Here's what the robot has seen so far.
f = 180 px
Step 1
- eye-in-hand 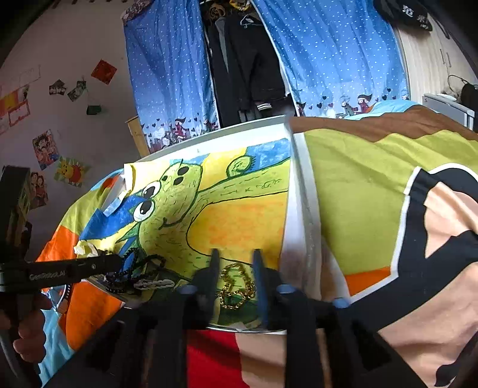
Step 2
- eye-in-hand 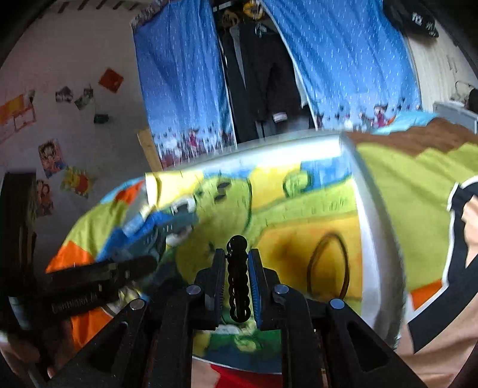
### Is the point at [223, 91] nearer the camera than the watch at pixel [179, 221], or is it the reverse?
the watch at pixel [179, 221]

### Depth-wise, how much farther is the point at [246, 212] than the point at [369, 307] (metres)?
0.117 metres

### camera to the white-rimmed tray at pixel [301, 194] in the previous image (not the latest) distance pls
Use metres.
0.157 metres

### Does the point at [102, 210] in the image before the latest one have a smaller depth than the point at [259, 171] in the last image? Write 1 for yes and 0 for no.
0

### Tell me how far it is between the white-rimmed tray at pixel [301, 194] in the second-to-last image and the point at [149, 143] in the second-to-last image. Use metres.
1.269 metres

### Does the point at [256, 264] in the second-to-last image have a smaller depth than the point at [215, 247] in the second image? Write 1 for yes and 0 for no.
1

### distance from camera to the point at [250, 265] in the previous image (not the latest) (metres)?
0.162 metres

